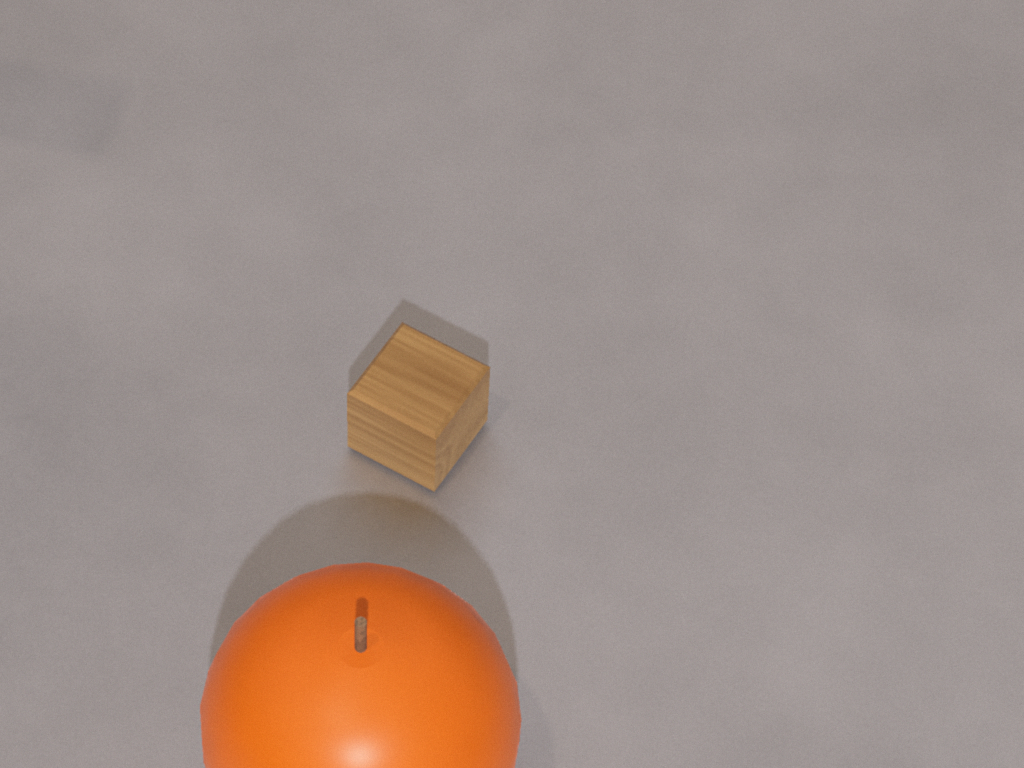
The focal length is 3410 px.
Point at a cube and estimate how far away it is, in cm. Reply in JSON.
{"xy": [418, 406], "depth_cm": 77.6}
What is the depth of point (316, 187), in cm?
84.2
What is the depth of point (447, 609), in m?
0.708
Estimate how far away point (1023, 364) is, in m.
0.819
